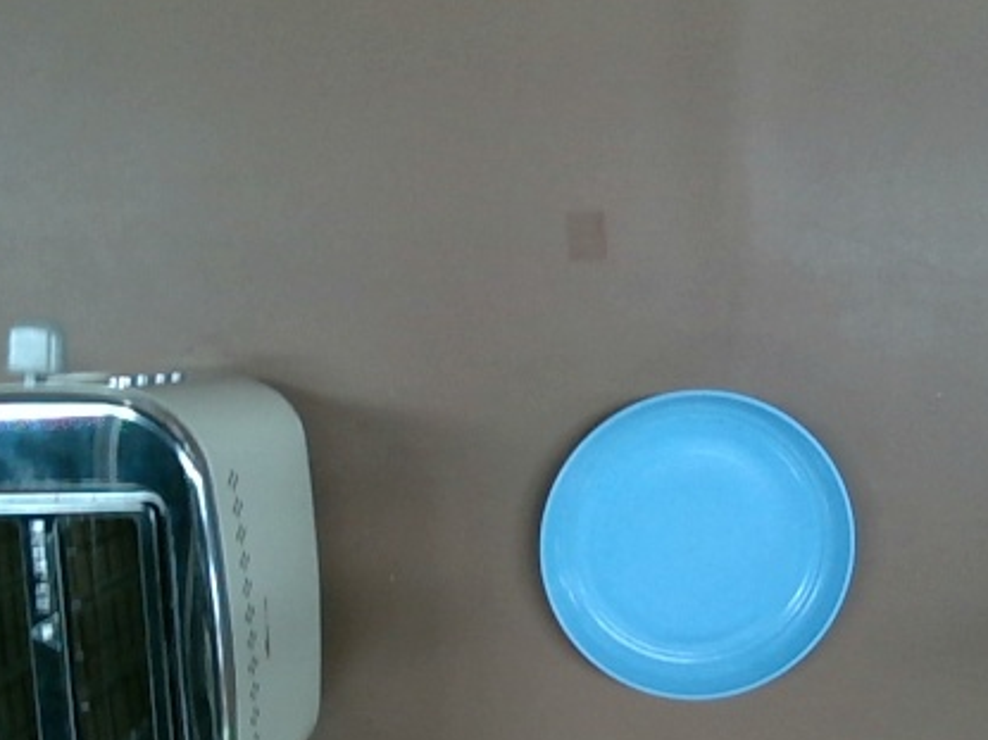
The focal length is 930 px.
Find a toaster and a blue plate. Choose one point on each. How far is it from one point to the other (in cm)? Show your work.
Toaster: at (94, 557), depth ≈ 42.1 cm
Blue plate: at (698, 522), depth ≈ 59.2 cm
Difference in the image plane ≈ 29.8 cm
Depth difference = 59.2 - 42.1 = 17.1 cm
Straight-line distance = sqrt(difference in the image plane^2 + depth difference^2) = sqrt(29.8^2 + 17.1^2) = 34.4 cm
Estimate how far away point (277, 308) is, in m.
0.572
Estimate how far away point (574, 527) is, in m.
0.584
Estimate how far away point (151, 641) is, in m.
0.414
